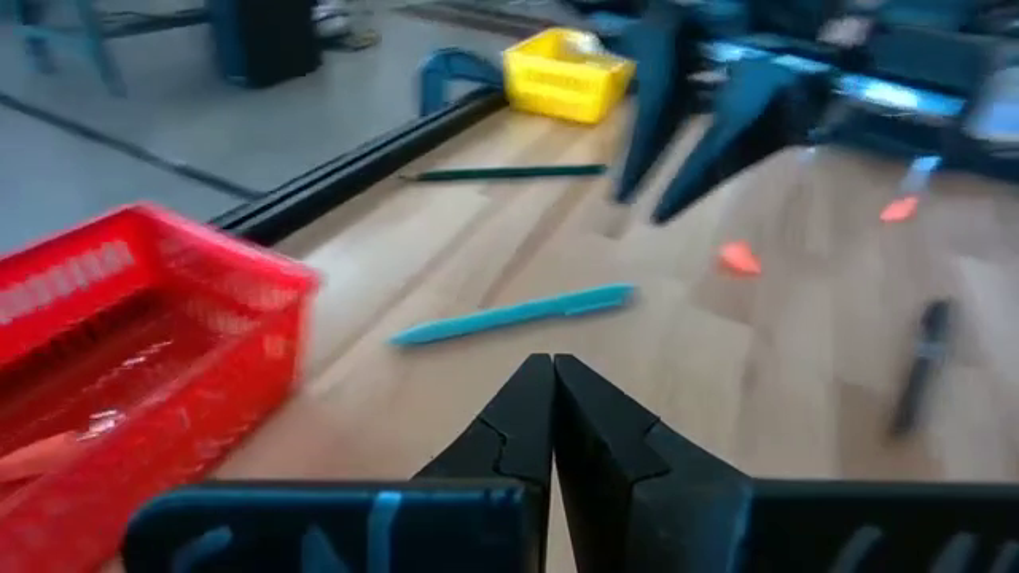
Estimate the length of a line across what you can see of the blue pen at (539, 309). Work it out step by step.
Actual size ≈ 14.2 cm
Edge pixels: (390, 340), (632, 291)
Apparent size = sqrt((632 - 390)^2 + (340 - 291)^2) = 247 px
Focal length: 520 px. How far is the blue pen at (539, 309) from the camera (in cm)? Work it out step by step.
Distance = focal length * actual size / apparent size = 520 * 14.2 / 247 = 29.9 cm
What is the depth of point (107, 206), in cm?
186.4
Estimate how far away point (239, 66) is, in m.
2.832
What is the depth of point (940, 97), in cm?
19.7
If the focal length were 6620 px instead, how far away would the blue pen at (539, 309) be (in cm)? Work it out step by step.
Distance = focal length * actual size / apparent size = 6620 * 14.2 / 247 = 380.6 cm
